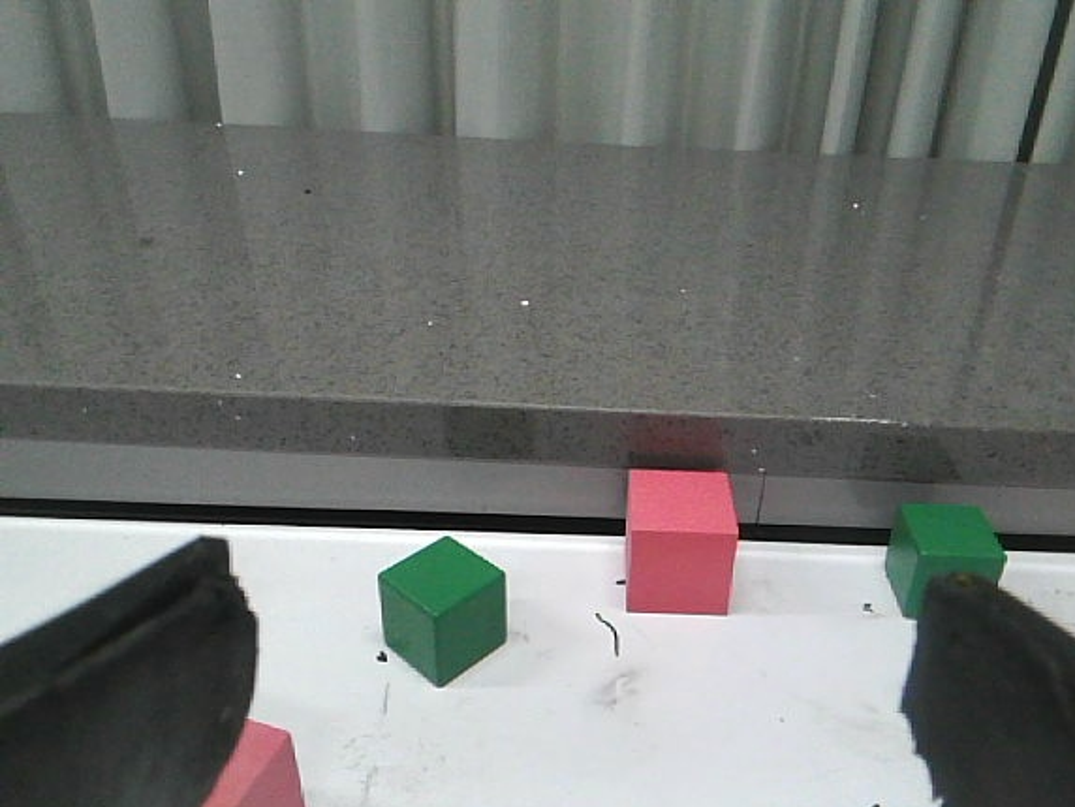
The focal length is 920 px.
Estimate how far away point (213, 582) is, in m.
0.087
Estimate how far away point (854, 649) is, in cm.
51.5
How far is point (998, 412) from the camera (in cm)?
56.3
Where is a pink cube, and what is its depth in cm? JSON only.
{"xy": [683, 525], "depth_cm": 50.8}
